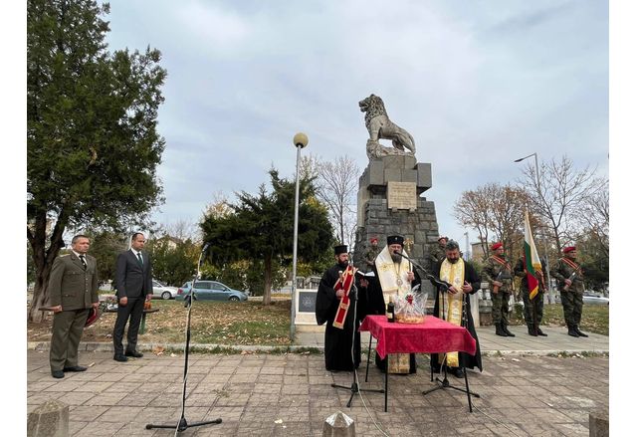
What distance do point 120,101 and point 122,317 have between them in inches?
211

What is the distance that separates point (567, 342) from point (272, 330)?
6.70 metres

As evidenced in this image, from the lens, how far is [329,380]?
5.11m

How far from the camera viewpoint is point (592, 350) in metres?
7.09

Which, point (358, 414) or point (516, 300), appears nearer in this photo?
point (358, 414)

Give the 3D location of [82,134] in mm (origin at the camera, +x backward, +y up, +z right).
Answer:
(-8102, 1902, -5379)

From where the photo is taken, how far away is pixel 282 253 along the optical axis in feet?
48.8

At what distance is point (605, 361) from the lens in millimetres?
6547

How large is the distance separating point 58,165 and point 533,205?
26.3 m

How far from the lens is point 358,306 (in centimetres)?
564

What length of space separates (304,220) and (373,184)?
12.5 ft

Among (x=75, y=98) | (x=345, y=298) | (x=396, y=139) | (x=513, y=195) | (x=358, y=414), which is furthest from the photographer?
(x=513, y=195)

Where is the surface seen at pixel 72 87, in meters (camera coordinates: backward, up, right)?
(-8.23, 3.04, -5.69)

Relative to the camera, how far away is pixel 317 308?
569 centimetres

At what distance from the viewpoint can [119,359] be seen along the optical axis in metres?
5.94

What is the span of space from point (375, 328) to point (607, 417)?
2418 millimetres

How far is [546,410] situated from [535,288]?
507 centimetres

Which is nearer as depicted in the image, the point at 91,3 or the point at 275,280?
the point at 91,3

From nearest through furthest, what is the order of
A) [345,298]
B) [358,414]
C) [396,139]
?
[358,414]
[345,298]
[396,139]

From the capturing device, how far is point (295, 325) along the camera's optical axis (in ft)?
27.9

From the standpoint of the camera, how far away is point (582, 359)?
6.65 metres

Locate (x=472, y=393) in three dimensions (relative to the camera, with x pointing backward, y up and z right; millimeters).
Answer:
(-4613, -2270, 1992)

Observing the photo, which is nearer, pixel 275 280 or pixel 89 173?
pixel 89 173
